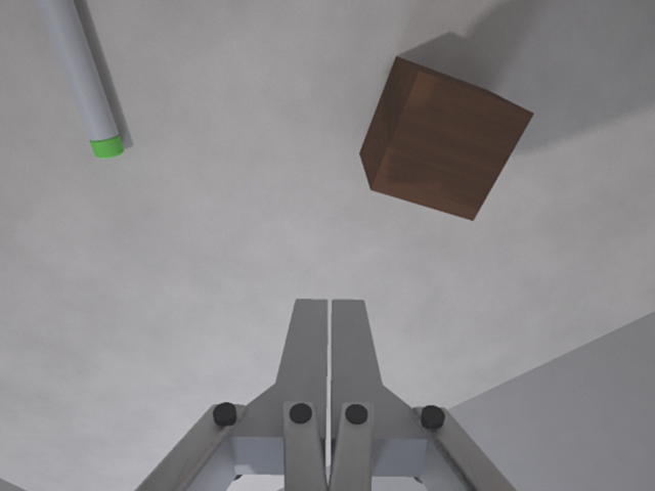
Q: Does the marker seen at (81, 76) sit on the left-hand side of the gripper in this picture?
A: yes
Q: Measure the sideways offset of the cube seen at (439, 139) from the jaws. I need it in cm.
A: right 4.7 cm
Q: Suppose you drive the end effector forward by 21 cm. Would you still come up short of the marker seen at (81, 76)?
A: no
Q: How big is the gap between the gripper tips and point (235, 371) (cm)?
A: 22.8 cm
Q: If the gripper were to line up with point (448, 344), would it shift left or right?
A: right
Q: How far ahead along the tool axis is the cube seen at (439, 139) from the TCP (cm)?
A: 8.3 cm
